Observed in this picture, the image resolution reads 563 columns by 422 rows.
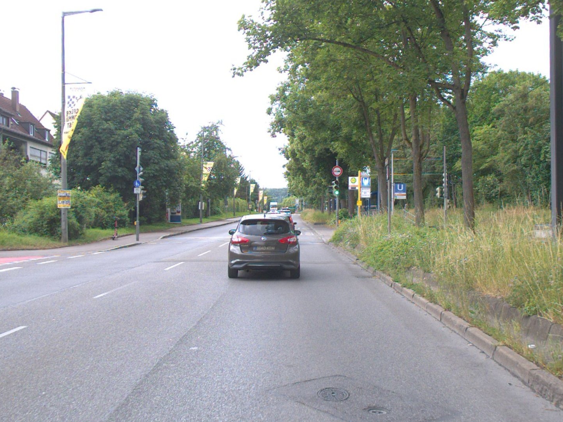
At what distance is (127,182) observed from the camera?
47686 mm

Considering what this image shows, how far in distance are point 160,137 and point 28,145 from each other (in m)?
12.2

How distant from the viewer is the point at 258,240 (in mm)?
14689

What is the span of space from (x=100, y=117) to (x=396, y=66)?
33.5 meters

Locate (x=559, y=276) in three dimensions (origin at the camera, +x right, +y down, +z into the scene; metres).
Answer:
(3.04, 0.68, 6.83)

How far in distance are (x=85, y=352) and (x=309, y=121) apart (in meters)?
24.6

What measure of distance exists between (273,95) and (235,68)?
1327 centimetres

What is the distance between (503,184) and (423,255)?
49477mm

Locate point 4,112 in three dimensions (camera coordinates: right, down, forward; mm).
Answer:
(-22797, -7777, 53144)

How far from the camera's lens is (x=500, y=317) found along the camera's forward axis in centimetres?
729

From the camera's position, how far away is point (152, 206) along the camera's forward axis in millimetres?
59293

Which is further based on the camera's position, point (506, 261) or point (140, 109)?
point (140, 109)

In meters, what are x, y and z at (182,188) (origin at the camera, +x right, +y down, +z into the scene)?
(-9.15, -2.02, 58.95)

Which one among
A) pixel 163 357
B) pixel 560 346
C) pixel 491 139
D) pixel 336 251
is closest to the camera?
pixel 560 346

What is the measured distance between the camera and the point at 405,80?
1626 centimetres

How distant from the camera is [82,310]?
413 inches

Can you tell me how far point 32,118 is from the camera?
215ft

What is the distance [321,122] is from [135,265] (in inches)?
530

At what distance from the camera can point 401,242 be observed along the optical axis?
15987 millimetres

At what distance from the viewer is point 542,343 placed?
6.32m

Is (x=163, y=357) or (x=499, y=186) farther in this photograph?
(x=499, y=186)

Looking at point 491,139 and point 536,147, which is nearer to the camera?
point 536,147

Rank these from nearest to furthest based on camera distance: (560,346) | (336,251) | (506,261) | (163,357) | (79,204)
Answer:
(560,346) < (163,357) < (506,261) < (336,251) < (79,204)
